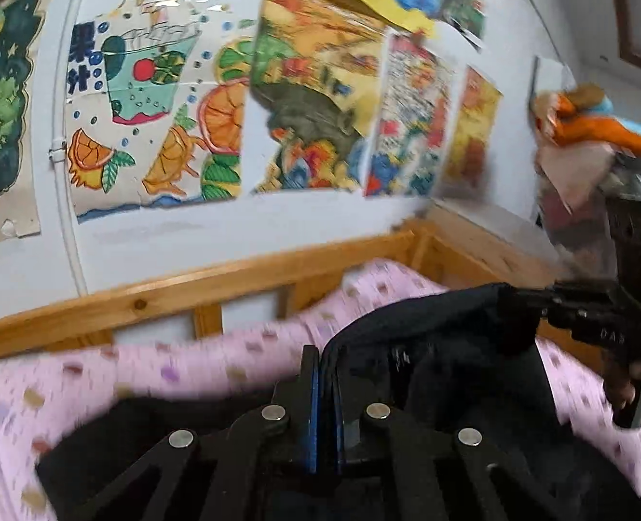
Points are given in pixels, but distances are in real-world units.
Question: Report the point-to-point distance between the spot at (288, 386) and the spot at (331, 97).
Answer: 0.488 m

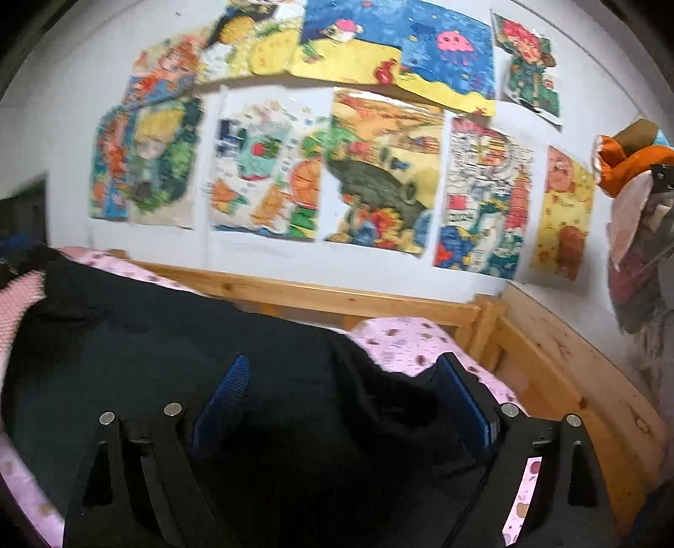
Question: Report the point-to-point distance between the spot at (401, 200) and the spot at (159, 420).
Answer: 0.564 m

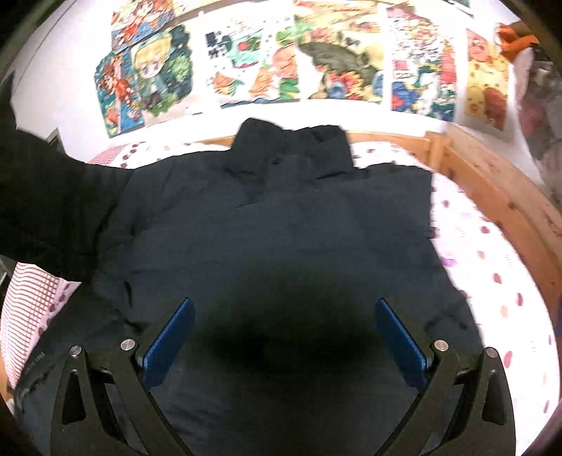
Question: Report the point-to-point distance between the spot at (284, 272) and the spot at (222, 263).
Answer: 0.070 m

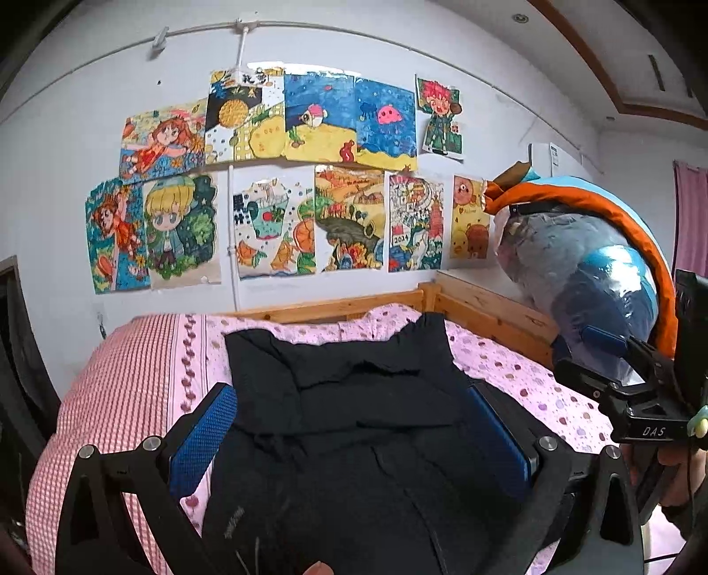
Question: Report the point-to-point distance between the spot at (304, 172) and the spot at (291, 146).
Answer: 0.095 m

